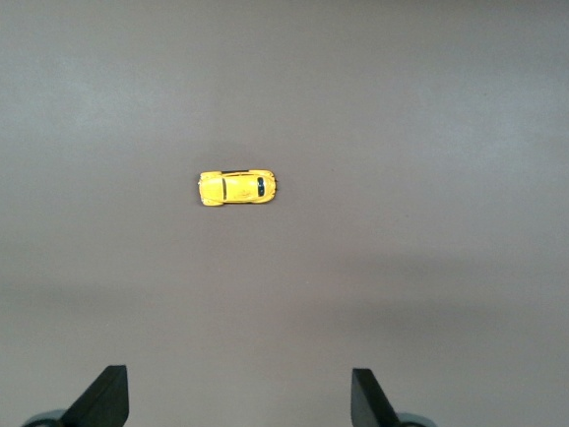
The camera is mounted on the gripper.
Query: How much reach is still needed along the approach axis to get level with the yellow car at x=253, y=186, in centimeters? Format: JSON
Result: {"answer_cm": 36.6}
